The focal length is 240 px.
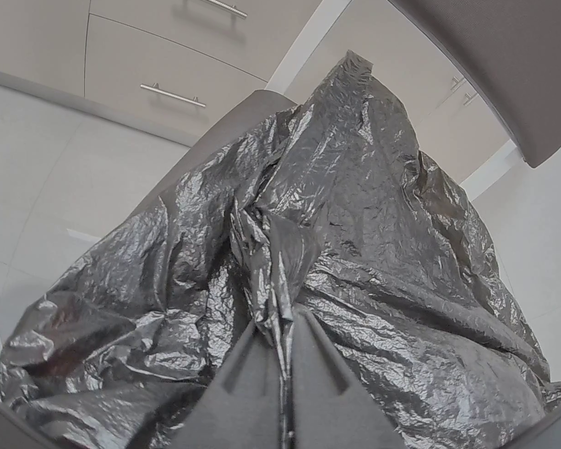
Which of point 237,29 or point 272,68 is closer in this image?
point 237,29

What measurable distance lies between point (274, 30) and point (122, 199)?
51.3cm

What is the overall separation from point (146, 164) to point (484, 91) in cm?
73.0

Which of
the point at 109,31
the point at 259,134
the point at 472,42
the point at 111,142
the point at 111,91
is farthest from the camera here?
the point at 111,142

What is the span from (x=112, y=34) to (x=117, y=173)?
336 mm

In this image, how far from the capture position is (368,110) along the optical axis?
17.3 cm

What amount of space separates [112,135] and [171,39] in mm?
354

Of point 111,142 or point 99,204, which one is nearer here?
point 99,204

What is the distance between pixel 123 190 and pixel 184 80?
1.014ft

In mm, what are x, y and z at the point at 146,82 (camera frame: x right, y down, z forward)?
(-303, -304, 423)

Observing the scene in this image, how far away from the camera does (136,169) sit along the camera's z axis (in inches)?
22.11

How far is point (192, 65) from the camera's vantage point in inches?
15.83

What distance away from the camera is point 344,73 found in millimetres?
169

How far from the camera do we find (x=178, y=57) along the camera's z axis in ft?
1.252

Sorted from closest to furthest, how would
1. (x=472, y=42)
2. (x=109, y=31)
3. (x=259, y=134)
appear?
(x=259, y=134), (x=472, y=42), (x=109, y=31)

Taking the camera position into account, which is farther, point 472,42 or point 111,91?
point 111,91

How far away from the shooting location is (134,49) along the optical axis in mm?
349

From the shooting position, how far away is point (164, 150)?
63.2 centimetres

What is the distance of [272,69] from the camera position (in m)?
0.426

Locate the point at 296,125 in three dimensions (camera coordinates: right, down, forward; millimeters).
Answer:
(11, -62, 140)

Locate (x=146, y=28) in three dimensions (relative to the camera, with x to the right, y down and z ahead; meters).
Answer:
(-0.261, -0.361, 0.316)

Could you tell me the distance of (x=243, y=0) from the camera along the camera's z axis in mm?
295

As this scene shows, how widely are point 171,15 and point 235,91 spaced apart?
21.2cm
